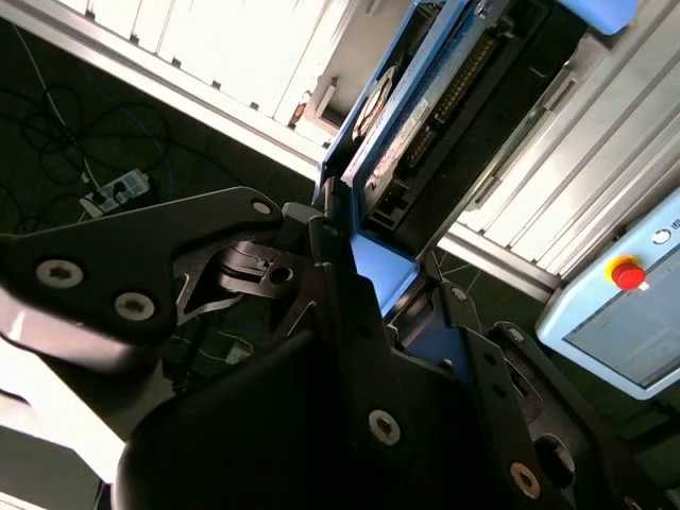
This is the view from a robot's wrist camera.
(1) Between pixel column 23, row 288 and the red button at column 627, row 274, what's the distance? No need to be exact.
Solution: 20 inches.
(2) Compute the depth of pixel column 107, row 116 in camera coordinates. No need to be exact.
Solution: 48 inches.
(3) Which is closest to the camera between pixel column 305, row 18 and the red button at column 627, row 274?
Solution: Pixel column 305, row 18.
